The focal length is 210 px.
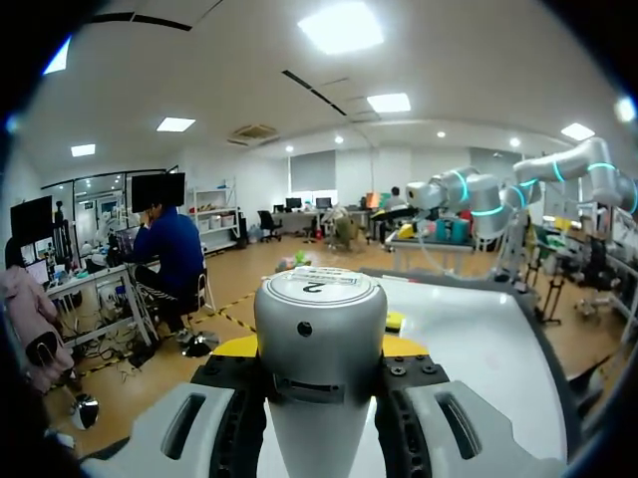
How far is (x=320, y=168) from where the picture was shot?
5424 mm

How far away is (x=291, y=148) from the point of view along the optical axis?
199.44 inches

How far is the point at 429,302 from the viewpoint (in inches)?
22.17

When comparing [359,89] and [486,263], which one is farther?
[486,263]

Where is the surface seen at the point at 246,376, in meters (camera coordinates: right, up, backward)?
(-0.028, -0.047, -0.062)

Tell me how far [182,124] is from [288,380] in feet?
13.292

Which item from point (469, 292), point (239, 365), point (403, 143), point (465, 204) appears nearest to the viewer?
point (239, 365)

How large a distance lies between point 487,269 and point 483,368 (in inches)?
134.90

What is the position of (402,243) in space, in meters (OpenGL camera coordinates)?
(0.591, 0.024, -1.527)

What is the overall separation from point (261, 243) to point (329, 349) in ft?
17.751

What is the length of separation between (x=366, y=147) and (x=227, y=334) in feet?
16.104

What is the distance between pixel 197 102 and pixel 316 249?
3.598 meters

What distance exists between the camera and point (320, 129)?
3936mm

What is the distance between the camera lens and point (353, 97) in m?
2.530

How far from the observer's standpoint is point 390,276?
0.785 m

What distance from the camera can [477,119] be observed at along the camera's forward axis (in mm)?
2555

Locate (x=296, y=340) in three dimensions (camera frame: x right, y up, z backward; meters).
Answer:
(-0.009, -0.030, -0.064)

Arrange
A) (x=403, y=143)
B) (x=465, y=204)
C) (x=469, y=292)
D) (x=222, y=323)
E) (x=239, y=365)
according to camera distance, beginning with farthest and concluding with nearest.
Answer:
(x=403, y=143) → (x=222, y=323) → (x=469, y=292) → (x=465, y=204) → (x=239, y=365)

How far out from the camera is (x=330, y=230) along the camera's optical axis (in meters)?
4.636

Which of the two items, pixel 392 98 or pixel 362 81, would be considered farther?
pixel 392 98

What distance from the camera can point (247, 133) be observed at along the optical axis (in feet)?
12.442

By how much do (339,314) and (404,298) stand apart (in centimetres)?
60.9

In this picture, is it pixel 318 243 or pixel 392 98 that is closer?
pixel 392 98
